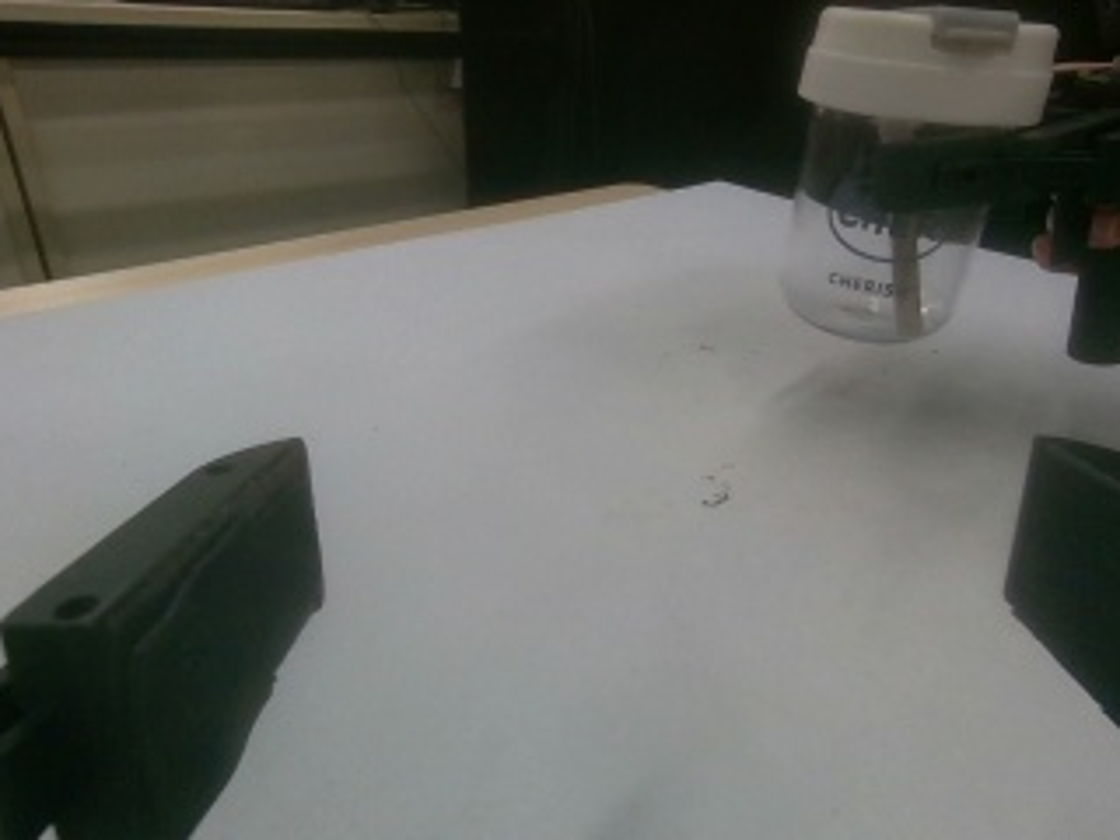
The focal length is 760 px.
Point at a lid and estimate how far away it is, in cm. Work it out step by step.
Position in the image: (946, 64)
Edge pixels: (805, 53), (1050, 74)
Size in pixels = √((1050 − 805)² + (74 − 53)²) = 246 px
Physical size ≈ 7.7 cm
Depth = focal length × physical size / size in pixels = 760 × 7.7 / 246 = 23.8 cm
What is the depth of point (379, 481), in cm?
26.4
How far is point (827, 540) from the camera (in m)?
0.252
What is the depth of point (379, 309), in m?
0.395
